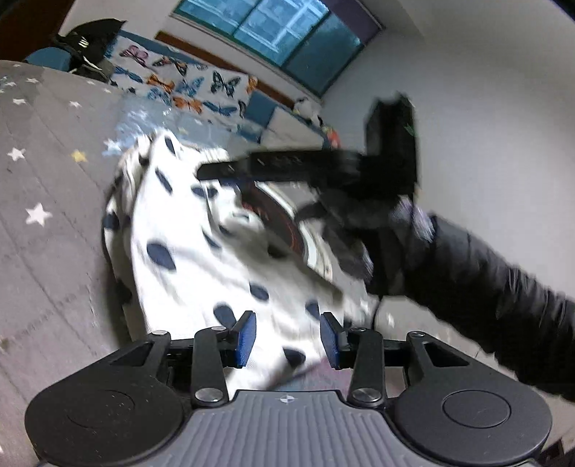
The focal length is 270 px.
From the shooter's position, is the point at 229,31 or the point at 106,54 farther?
the point at 229,31

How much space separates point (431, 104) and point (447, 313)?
8.172ft

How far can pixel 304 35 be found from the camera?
2.464m

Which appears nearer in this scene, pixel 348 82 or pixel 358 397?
pixel 358 397

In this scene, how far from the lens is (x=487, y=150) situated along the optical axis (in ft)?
5.318

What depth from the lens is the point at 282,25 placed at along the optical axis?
230.4 centimetres

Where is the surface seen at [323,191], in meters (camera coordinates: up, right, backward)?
(0.036, 0.031, -0.229)

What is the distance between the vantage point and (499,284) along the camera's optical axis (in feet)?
0.723

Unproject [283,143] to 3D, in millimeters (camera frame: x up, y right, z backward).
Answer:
(752, -35, -2180)

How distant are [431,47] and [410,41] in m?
0.300

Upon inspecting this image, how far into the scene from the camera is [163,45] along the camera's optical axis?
140.2 centimetres

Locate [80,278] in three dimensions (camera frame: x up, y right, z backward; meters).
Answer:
(-0.026, -0.132, -0.133)

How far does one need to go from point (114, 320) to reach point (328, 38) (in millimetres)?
3445

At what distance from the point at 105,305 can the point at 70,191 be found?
11.6 centimetres

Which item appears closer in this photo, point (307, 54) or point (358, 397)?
point (358, 397)

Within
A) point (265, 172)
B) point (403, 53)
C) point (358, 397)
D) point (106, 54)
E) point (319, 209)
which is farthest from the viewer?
point (403, 53)

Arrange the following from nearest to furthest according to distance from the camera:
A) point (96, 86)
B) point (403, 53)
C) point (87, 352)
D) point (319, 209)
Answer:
point (87, 352) → point (319, 209) → point (96, 86) → point (403, 53)

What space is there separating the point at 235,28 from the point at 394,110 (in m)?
2.895

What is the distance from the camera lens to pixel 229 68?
7.101ft

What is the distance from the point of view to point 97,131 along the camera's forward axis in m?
0.264

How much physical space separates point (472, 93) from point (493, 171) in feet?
2.563

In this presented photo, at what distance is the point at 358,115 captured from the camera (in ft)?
8.710

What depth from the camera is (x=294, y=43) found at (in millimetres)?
2508
